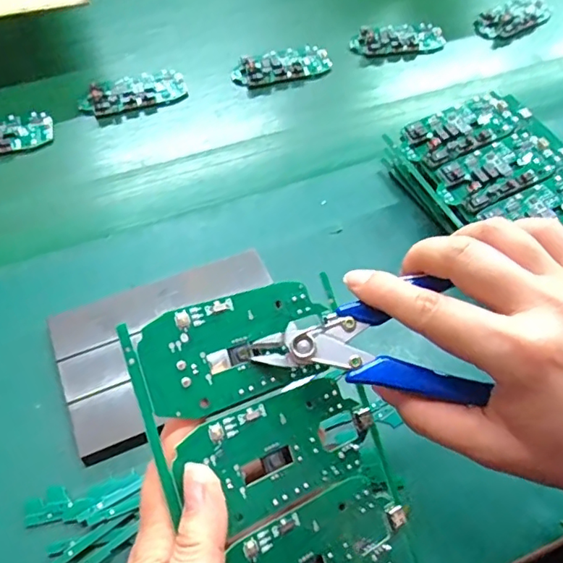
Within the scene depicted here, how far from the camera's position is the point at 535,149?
1.341 feet

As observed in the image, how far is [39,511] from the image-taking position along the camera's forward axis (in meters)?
0.29

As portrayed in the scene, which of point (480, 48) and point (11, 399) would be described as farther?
point (480, 48)

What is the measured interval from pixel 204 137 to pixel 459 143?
0.705ft

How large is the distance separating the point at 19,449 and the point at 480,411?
10.07 inches

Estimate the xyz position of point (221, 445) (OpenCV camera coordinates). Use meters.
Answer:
(-0.025, 0.067, 0.222)

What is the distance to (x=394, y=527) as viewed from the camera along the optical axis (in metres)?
0.26

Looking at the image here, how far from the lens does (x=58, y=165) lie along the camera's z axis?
0.46 meters

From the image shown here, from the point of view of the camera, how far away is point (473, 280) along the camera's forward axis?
21.6 centimetres

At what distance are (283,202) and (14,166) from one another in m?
0.23

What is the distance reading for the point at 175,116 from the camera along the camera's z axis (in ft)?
1.60

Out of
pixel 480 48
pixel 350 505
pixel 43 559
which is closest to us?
pixel 350 505

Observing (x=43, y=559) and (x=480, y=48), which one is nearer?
(x=43, y=559)

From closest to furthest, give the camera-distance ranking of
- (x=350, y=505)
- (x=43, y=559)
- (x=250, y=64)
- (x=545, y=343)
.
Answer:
1. (x=545, y=343)
2. (x=350, y=505)
3. (x=43, y=559)
4. (x=250, y=64)

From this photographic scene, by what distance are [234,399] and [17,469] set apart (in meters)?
0.16

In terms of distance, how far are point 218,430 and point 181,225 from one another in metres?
0.21

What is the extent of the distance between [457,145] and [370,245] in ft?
0.33

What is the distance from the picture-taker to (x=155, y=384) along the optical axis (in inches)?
8.38

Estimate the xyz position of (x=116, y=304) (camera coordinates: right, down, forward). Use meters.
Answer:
(-0.110, 0.015, 0.358)

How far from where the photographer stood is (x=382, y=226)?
1.380ft

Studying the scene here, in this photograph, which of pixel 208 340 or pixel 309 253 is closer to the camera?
pixel 208 340

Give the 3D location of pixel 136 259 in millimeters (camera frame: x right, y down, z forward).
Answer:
(-104, -16, 387)

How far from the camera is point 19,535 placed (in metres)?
0.29
